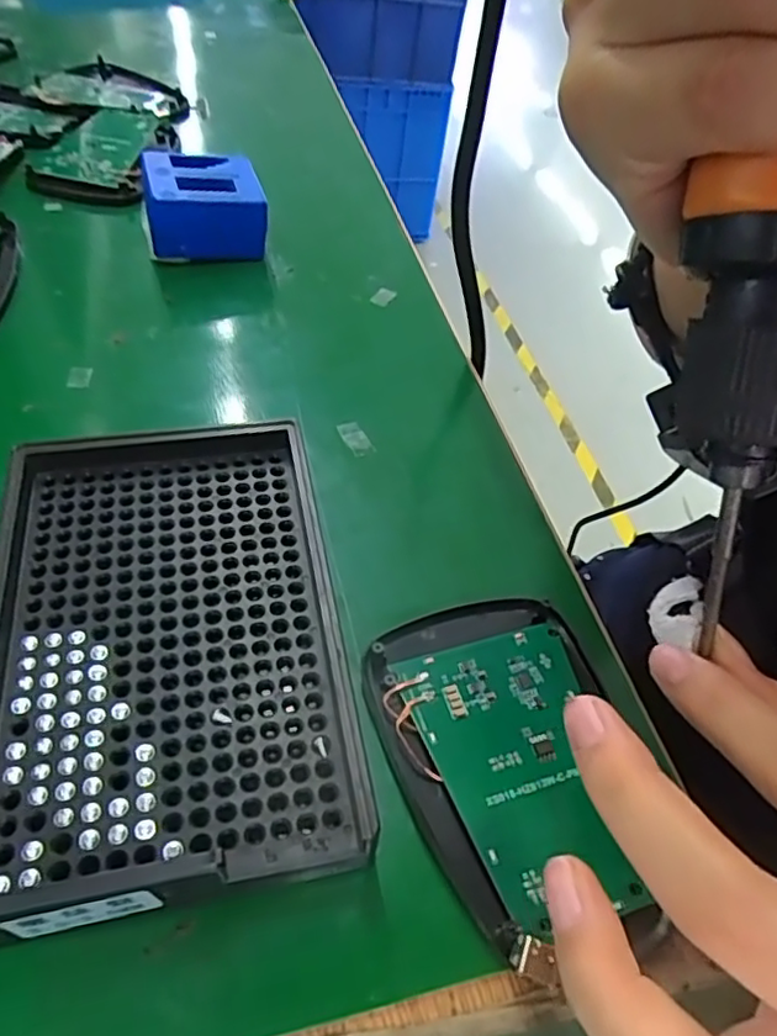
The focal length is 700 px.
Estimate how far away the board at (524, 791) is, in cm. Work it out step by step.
Opposite edges: (403, 623), (557, 984)
Real size ≈ 10.5 cm
Size in the image = sqrt((557 - 403)^2 + (984 - 623)^2) = 392 px
Distance from the camera = focal length * real size / size in the image = 700 * 10.5 / 392 = 18.8 cm
